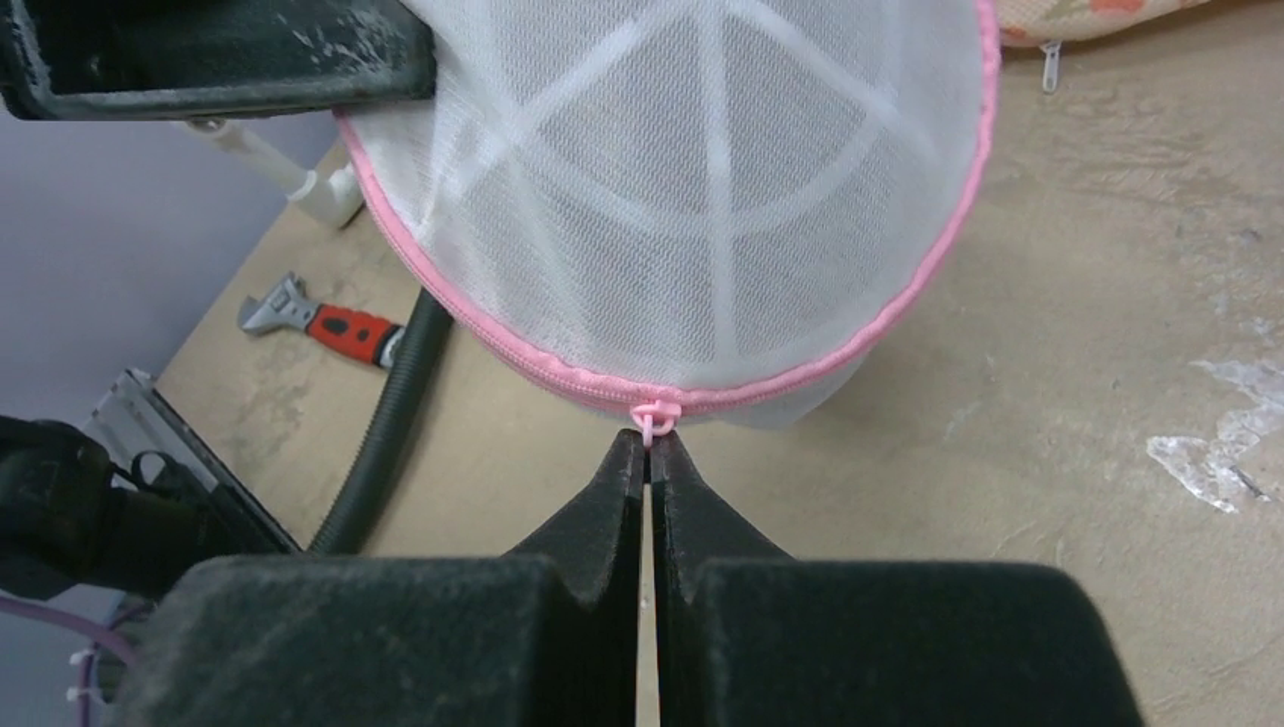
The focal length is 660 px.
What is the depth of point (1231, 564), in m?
0.22
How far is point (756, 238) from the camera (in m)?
0.14
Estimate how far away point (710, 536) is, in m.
0.09
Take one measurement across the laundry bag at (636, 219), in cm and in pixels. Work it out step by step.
Physical size ≈ 13.0 cm
Edge pixels: (376, 219), (962, 219)
Size in the image = 962 - 376 = 586 px
